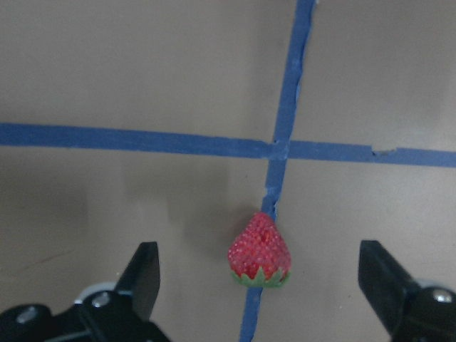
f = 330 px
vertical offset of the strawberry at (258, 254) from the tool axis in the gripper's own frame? down: 0.002 meters
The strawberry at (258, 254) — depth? 0.159 meters
